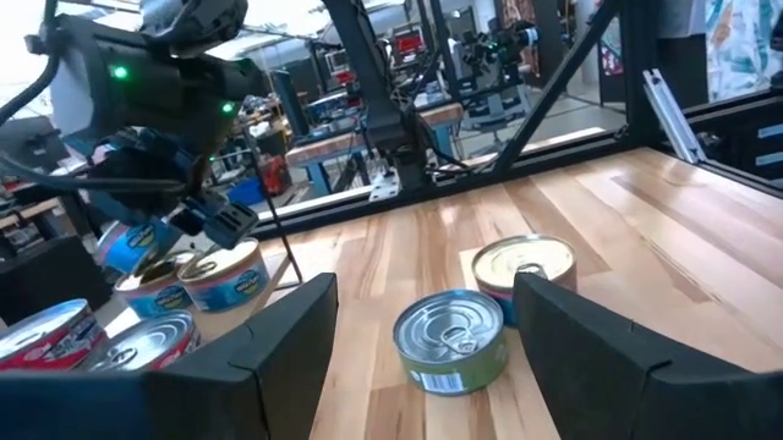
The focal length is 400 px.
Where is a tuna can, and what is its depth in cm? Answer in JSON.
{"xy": [449, 342], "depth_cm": 28.5}
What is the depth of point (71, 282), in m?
2.938
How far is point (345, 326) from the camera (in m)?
0.395
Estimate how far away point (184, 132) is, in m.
0.321
